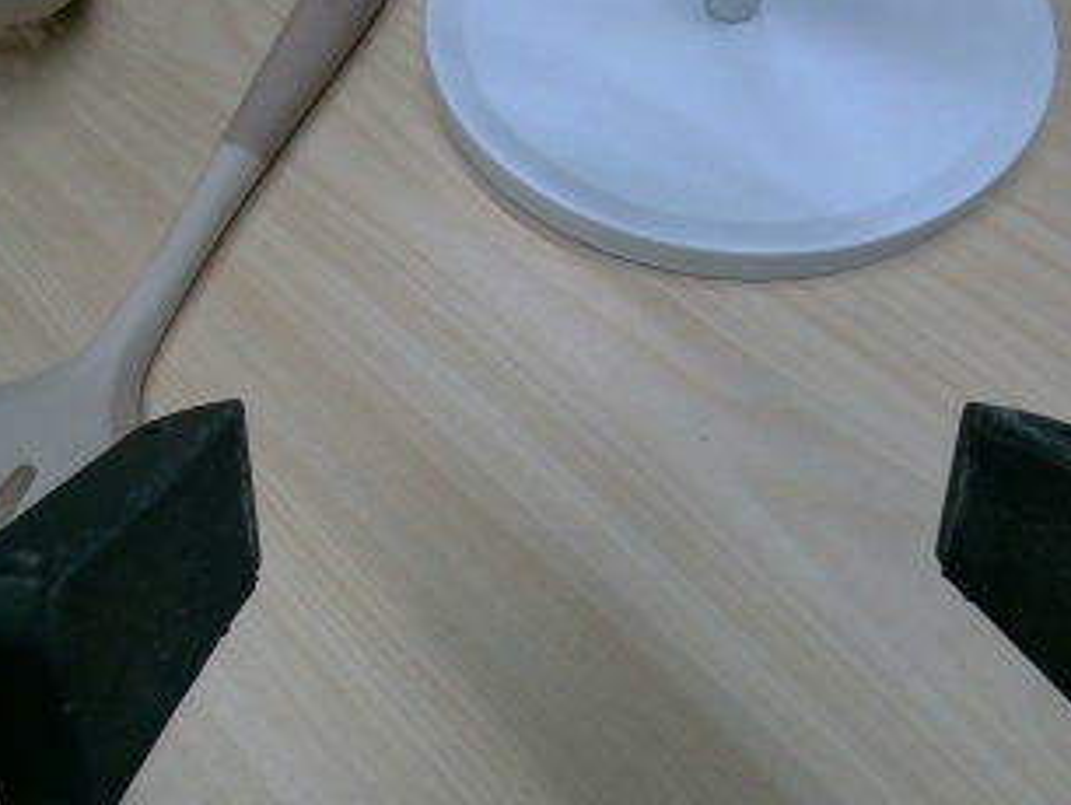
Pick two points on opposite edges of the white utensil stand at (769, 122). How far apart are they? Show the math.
Real span ≈ 18.2 cm
Opposite edges: (449, 122), (1041, 122)
Span in the image = 1041 - 449 = 592 px
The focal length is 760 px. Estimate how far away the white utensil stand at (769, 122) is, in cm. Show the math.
Depth = focal length · real span / span in the image = 760 · 18.2 / 592 = 23.4 cm
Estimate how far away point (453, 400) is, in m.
0.212
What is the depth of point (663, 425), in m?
0.207
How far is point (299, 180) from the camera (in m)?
0.247
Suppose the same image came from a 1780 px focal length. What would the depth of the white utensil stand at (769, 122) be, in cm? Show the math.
Depth = focal length · real span / span in the image = 1780 · 18.2 / 592 = 54.7 cm
